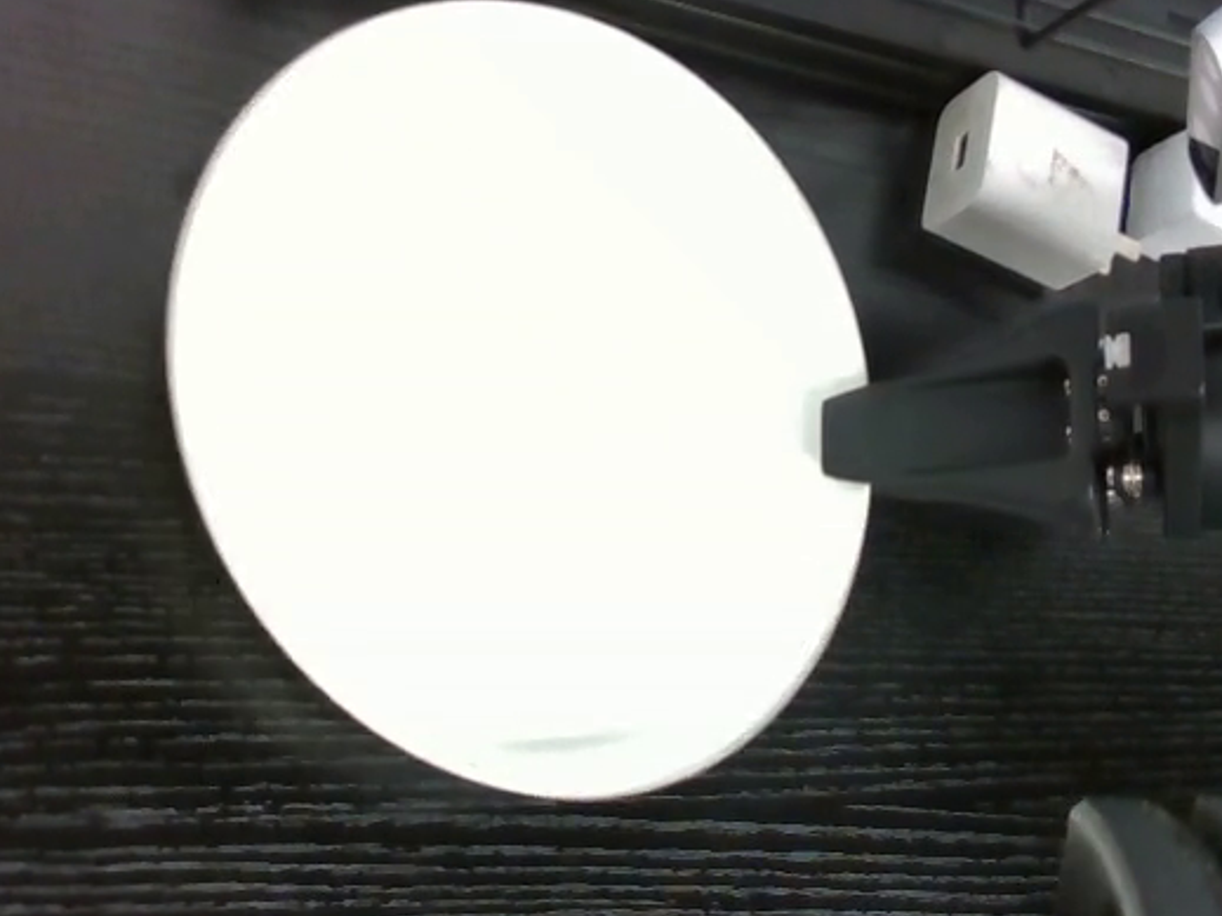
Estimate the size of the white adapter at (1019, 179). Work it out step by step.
Physical size ~ 6.5 cm
Edges: (935, 137), (1120, 230)
Size in pixels = sqrt((1120 - 935)**2 + (230 - 137)**2) = 207 px
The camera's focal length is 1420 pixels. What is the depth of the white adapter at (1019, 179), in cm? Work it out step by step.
Depth = focal length * physical size / size in pixels = 1420 * 6.5 / 207 = 44.6 cm
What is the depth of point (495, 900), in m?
0.35
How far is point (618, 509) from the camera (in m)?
0.37
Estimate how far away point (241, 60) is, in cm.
37.1
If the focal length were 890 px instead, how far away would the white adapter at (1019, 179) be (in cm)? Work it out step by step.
Depth = focal length * physical size / size in pixels = 890 * 6.5 / 207 = 27.9 cm
